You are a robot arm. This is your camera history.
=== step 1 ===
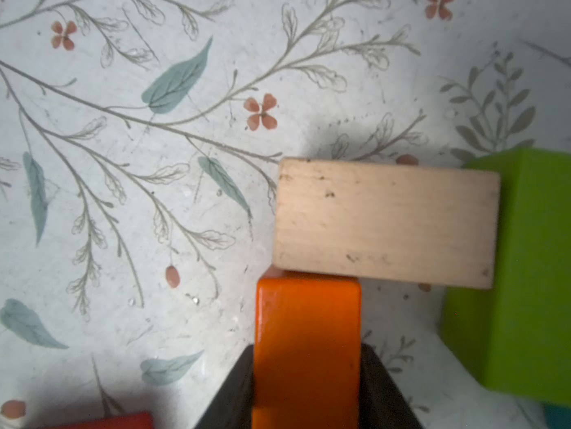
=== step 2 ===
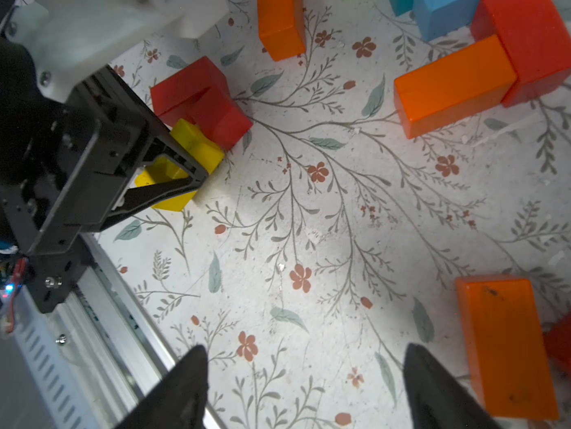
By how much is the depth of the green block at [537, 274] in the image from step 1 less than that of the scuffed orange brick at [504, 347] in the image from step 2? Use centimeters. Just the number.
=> 6.4
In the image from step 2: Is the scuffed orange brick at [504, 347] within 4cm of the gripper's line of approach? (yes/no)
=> no
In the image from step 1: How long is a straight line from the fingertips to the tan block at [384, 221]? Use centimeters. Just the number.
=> 5.5
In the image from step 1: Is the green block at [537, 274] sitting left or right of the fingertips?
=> right
